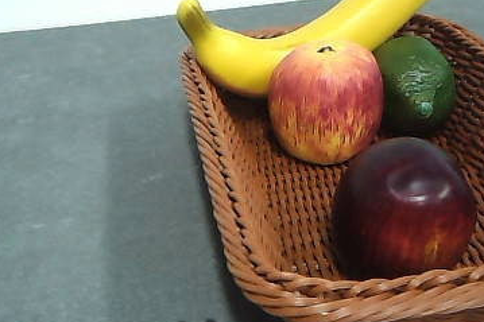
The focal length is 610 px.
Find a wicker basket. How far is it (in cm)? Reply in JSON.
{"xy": [430, 299], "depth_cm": 20.8}
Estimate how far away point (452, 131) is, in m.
0.39
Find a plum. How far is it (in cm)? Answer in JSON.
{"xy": [406, 206], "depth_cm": 25.8}
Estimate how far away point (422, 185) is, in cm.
25.9
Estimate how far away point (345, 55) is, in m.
0.35
